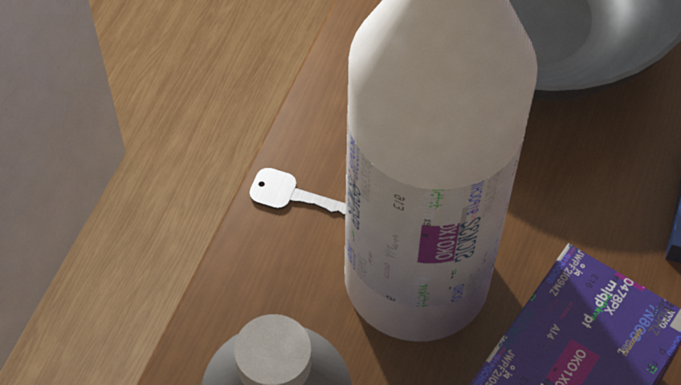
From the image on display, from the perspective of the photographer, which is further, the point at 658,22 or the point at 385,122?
the point at 658,22

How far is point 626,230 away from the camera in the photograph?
2.328 feet

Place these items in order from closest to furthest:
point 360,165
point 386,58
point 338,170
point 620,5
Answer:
point 386,58
point 360,165
point 338,170
point 620,5

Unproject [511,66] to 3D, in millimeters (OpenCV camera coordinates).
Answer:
(65, -48, 510)

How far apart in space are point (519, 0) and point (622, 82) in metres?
0.108

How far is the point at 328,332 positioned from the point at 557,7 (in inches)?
9.74

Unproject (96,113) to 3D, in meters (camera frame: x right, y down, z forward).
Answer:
(-0.265, -0.086, 1.446)

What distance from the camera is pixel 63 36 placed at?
4.269 feet

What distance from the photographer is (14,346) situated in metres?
1.440

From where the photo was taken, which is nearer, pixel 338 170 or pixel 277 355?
pixel 277 355

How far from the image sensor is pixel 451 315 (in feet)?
2.154

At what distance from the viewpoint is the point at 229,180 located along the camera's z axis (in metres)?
1.552

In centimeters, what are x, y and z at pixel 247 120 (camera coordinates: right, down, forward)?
(-11.1, -8.6, 159.6)

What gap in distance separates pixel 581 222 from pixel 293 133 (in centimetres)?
16.5

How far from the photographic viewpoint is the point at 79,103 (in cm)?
139.1

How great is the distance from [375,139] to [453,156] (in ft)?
0.108

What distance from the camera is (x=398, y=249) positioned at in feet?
1.958

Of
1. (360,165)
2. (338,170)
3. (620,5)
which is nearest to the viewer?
(360,165)

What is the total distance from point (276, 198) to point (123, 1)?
3.389ft

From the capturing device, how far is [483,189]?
557 millimetres

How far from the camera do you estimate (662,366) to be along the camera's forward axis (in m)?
0.592

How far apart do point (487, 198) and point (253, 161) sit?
0.654 ft
